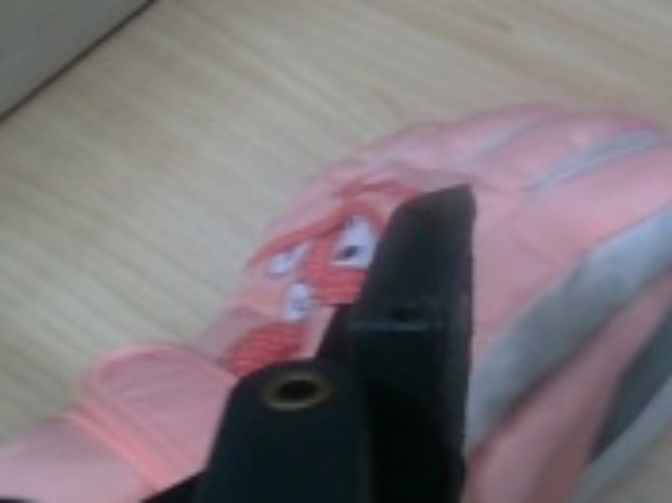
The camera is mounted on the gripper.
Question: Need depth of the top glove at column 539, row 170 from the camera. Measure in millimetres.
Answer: Roughly 181 mm.

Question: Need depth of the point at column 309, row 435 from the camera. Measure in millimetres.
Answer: Roughly 66 mm.

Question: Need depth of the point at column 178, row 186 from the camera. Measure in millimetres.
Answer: Roughly 304 mm.

